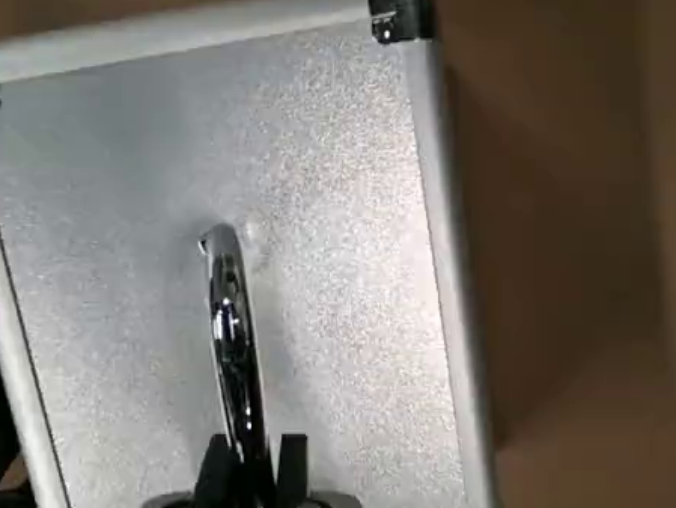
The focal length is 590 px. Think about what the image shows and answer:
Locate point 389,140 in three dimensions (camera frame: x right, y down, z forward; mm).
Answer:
(14, -31, 162)

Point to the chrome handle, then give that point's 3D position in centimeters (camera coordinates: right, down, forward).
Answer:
(229, 332), at (-2.5, 1.8, 13.1)

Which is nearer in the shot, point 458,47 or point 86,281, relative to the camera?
point 86,281

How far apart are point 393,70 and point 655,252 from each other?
225mm

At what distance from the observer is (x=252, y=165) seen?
0.163 m

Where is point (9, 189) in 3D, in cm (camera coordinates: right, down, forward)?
(-9.1, -1.8, 15.5)

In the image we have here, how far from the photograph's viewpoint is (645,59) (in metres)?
0.301

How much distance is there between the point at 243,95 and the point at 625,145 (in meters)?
0.232

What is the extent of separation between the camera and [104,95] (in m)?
0.156

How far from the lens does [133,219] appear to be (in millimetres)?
164

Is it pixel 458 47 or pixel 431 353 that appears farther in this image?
pixel 458 47

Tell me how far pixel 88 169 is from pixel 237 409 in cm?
8.1

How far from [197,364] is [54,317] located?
44 mm

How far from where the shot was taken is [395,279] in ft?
0.561

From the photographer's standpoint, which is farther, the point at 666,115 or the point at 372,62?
the point at 666,115

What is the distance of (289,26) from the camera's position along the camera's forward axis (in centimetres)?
15.6

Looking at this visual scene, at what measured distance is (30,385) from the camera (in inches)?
6.56

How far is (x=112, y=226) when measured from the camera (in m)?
0.164
